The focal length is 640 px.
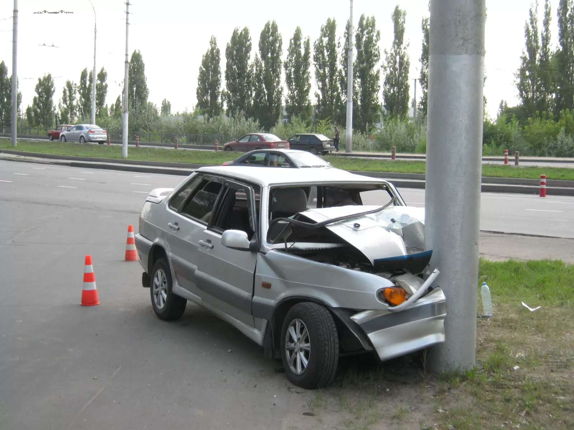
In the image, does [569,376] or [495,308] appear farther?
[495,308]

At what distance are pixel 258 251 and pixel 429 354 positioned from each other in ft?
5.08

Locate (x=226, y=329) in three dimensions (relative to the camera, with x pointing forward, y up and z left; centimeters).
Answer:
(625, -112, 59)

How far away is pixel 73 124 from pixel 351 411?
2708 inches

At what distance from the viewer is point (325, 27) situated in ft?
200

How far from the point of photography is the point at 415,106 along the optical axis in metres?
54.7

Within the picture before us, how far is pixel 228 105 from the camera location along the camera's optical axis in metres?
63.7

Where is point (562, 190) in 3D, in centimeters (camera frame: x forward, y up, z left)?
(2097, 79, -905)

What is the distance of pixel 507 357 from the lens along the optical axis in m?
5.19

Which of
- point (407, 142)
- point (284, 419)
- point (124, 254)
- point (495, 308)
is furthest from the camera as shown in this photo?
point (407, 142)

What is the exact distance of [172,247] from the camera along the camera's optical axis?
630cm

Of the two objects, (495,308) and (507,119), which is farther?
(507,119)

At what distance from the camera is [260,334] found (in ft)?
16.5

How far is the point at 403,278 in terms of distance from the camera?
469cm

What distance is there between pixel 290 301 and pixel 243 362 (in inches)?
32.6

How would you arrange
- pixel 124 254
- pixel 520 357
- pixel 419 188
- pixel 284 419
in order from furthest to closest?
pixel 419 188 > pixel 124 254 > pixel 520 357 > pixel 284 419

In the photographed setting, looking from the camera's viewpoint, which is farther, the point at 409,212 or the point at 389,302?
the point at 409,212

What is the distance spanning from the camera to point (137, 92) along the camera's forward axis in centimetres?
6994

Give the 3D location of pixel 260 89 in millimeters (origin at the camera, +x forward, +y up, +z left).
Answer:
(62156, 12201, 2601)

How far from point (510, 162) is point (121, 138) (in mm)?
36948

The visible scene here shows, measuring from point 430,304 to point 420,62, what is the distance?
4986 cm

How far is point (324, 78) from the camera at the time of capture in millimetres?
59812

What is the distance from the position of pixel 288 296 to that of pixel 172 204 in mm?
2354
